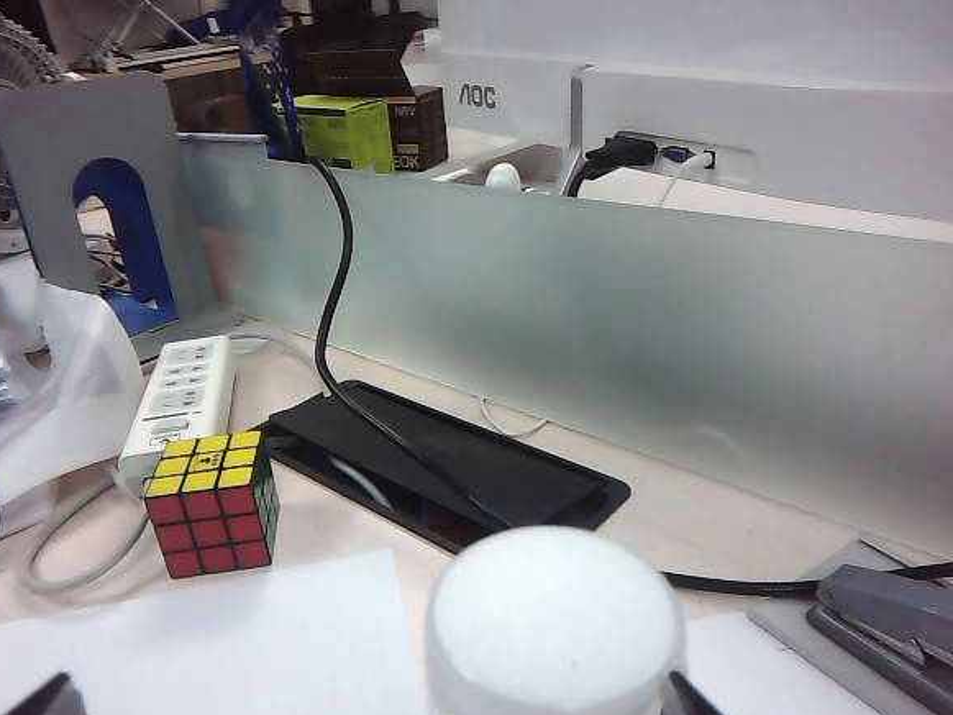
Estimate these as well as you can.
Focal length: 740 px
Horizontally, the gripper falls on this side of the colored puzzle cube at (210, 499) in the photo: right
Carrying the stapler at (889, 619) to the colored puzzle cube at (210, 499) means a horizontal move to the left in the frame.
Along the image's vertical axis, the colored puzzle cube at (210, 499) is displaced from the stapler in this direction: up.
